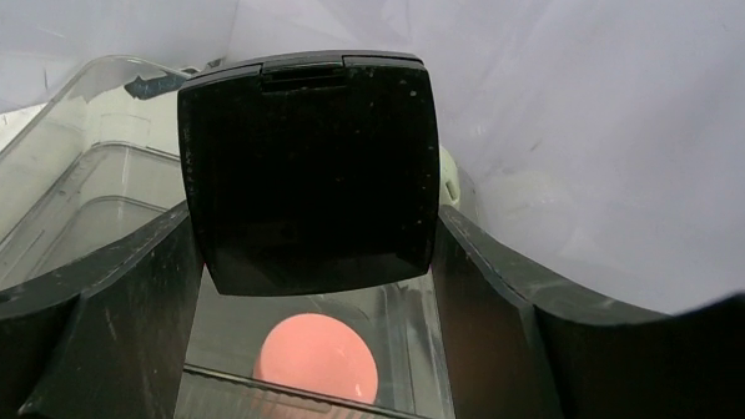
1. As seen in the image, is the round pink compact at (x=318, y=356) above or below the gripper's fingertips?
Below.
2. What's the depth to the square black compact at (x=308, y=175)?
12.8 cm.
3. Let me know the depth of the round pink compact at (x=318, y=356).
22.4 cm.
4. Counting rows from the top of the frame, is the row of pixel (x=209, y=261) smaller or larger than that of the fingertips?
Larger.
